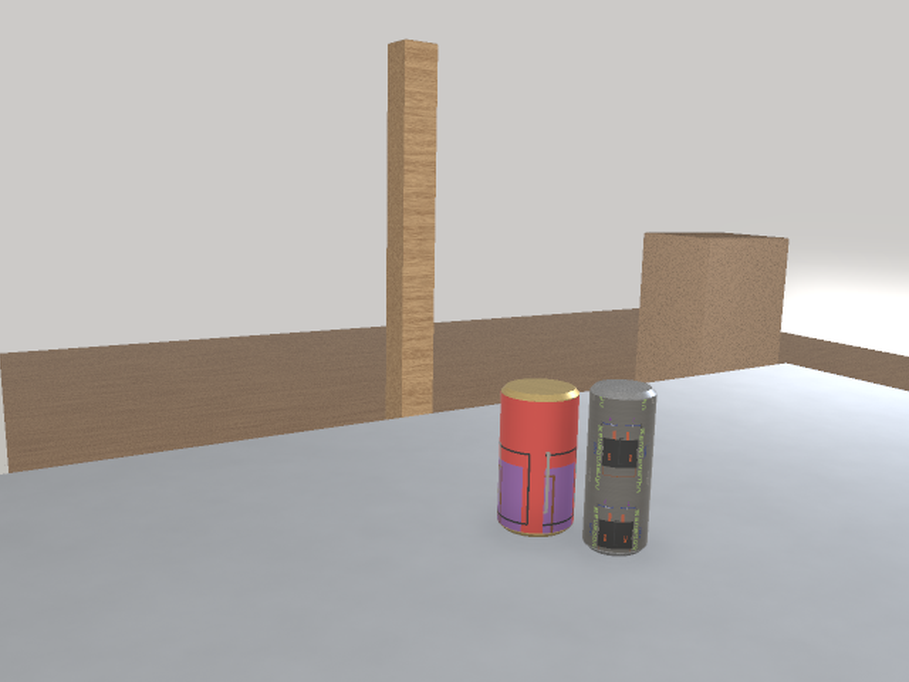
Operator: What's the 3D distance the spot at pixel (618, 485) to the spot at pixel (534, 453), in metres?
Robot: 0.074
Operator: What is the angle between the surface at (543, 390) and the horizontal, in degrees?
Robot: 2
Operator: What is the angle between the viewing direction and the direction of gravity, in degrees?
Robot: 79
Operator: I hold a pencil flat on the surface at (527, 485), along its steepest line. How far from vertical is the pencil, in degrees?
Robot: 0
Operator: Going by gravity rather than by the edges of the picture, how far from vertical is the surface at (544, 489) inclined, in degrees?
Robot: 0
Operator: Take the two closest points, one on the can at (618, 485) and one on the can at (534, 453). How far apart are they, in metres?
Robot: 0.016
